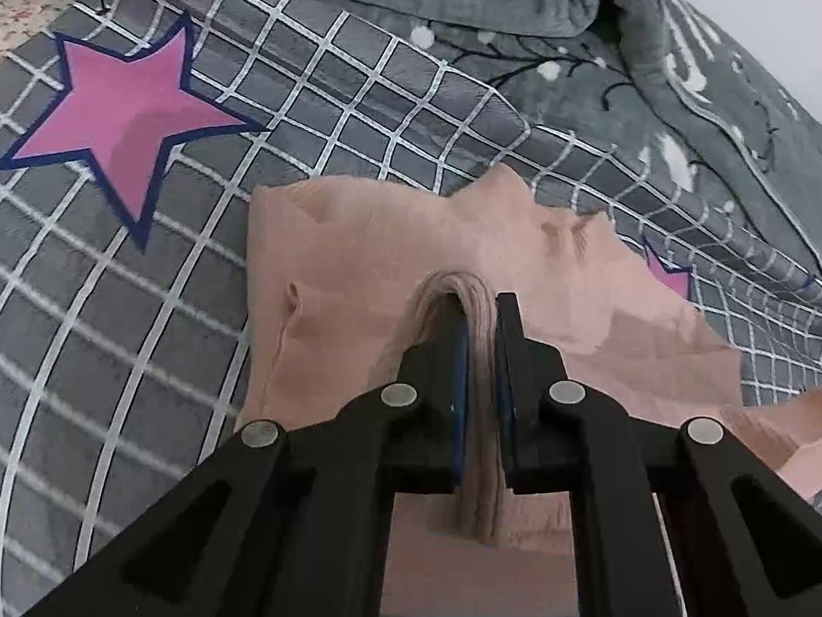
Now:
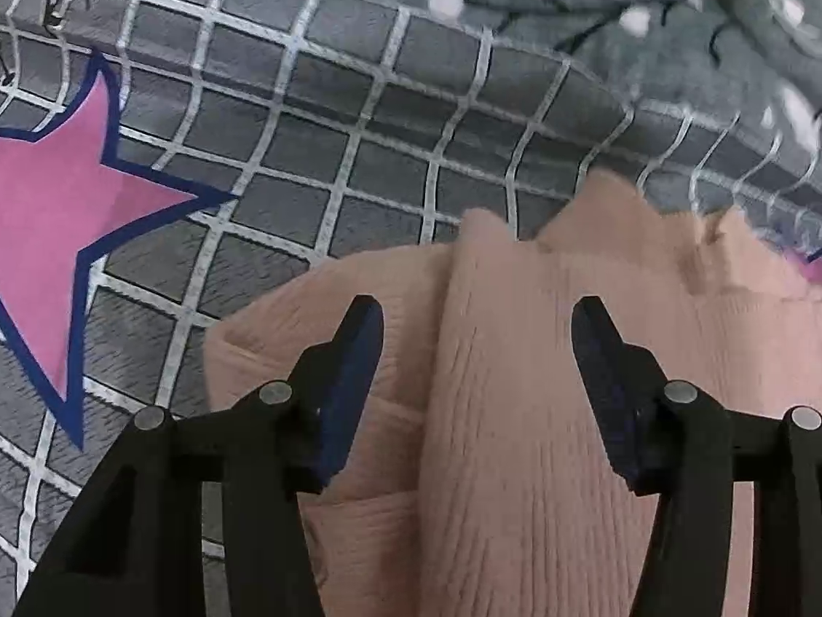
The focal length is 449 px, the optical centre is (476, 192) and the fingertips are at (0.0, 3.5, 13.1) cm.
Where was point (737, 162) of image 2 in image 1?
[614, 182]
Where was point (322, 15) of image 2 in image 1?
[344, 30]
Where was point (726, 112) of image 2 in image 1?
[606, 143]
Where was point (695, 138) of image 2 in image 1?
[578, 157]
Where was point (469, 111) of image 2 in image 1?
[422, 109]
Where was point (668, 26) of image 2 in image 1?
[573, 77]
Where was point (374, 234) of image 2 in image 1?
[350, 170]
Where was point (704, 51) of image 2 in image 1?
[597, 98]
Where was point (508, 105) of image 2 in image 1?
[448, 111]
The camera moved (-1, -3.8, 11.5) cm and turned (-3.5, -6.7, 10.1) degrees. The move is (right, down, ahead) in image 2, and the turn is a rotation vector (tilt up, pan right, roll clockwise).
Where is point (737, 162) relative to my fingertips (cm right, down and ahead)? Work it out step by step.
Same point in image 1: (614, 182)
Lens distortion: too large to triangulate
Estimated depth ≈ 26.3 cm
Right of the camera ≈ 17.4 cm
Down from the camera ≈ -2.0 cm
From the fingertips = (right, down, depth) − fingertips = (17.4, -2.0, 26.3) − (0.0, 3.5, 13.1) = (17.4, -5.5, 13.2) cm
Between the fingers? no
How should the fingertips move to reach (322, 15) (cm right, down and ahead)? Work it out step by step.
Same point in image 1: (344, 30)
Lens distortion: too large to triangulate
Estimated depth ≈ 18.1 cm
Right of the camera ≈ -6.9 cm
Down from the camera ≈ -7.9 cm
From the fingertips = (right, down, depth) − fingertips = (-6.9, -7.9, 18.1) − (0.0, 3.5, 13.1) = (-6.9, -11.4, 5.0) cm
Between the fingers? no
